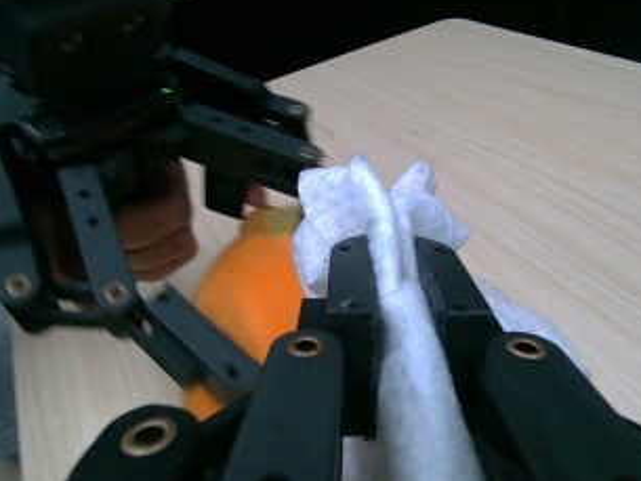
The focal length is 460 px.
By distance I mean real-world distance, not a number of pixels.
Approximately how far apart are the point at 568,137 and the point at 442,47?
25.5cm

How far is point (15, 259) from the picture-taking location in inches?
4.84

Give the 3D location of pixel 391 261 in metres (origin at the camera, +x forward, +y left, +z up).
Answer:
(0.093, -0.015, -0.004)

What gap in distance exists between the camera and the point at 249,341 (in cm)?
11.3

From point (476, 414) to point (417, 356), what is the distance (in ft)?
0.042

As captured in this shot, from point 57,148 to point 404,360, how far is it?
12.3 cm

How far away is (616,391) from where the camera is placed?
8.08 inches

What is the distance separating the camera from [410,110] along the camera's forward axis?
44.7 centimetres

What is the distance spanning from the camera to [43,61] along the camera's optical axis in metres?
0.134

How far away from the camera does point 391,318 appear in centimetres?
8.4

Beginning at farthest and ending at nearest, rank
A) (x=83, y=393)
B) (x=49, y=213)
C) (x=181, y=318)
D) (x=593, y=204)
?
(x=593, y=204) > (x=83, y=393) > (x=49, y=213) > (x=181, y=318)

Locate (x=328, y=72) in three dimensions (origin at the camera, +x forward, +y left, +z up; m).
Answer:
(0.553, -0.011, 0.204)

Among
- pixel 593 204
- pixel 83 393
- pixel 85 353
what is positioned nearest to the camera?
pixel 83 393

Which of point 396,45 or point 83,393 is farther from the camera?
point 396,45

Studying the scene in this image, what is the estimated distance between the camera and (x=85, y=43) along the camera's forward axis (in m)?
0.140

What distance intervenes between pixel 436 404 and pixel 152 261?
158 millimetres

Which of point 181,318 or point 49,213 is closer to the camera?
point 181,318

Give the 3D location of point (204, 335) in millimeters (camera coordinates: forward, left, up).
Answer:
(112, 28, -23)

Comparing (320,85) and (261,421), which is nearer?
(261,421)

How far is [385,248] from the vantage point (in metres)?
0.095

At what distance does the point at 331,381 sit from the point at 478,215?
0.279 m

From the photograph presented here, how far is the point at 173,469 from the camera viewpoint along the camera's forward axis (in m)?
0.052

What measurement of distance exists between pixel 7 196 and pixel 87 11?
0.187 feet
